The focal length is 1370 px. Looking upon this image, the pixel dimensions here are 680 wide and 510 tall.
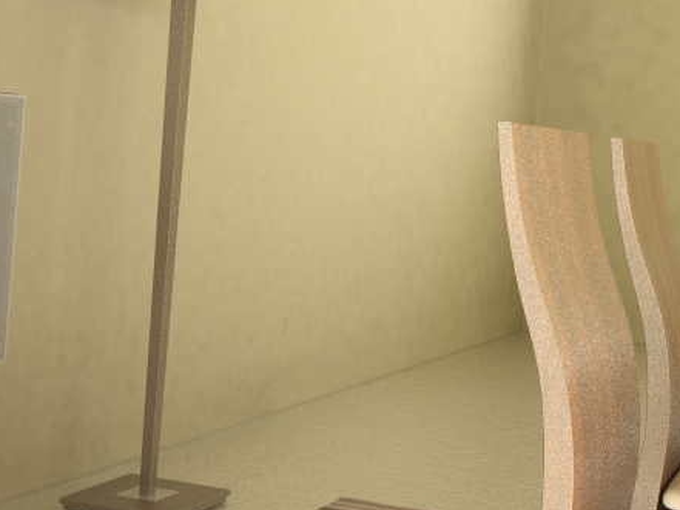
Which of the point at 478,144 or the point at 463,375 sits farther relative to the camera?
the point at 478,144

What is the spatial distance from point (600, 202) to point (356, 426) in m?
3.05

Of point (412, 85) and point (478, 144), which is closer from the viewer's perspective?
point (412, 85)

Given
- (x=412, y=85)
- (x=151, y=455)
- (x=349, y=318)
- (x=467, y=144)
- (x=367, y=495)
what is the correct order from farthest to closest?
(x=467, y=144) → (x=412, y=85) → (x=349, y=318) → (x=367, y=495) → (x=151, y=455)

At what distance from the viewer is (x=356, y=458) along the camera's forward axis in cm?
438

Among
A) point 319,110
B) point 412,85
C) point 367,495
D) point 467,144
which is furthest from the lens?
point 467,144

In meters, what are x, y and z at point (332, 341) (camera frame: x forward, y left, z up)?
(5.41, 0.03, -0.33)

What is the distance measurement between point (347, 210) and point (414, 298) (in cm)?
87

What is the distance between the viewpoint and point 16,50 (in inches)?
139

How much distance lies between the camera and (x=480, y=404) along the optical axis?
17.7ft

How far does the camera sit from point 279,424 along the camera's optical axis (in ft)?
15.9

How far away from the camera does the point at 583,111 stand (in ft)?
24.5

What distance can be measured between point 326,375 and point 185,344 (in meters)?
1.07

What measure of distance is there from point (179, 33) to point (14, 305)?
0.82 m

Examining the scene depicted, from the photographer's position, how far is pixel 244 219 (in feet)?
15.3

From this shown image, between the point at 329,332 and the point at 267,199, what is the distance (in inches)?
30.6

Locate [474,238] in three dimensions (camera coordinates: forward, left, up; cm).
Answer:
(681, -67, 8)

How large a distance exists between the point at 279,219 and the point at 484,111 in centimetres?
218

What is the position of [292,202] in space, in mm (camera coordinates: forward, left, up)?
(4981, 170, 191)

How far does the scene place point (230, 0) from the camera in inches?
175

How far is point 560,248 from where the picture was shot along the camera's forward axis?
1717 mm

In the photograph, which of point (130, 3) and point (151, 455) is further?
point (130, 3)

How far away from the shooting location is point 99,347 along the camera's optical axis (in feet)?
13.1
